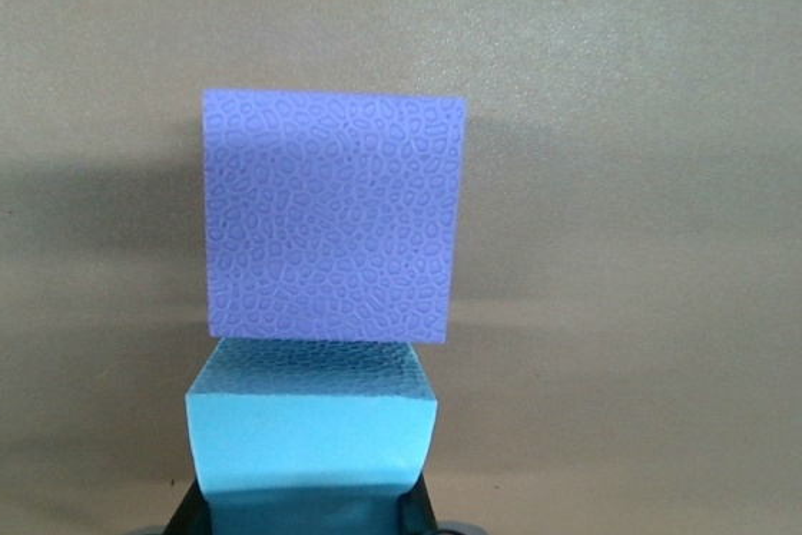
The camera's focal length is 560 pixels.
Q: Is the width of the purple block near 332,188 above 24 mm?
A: Yes
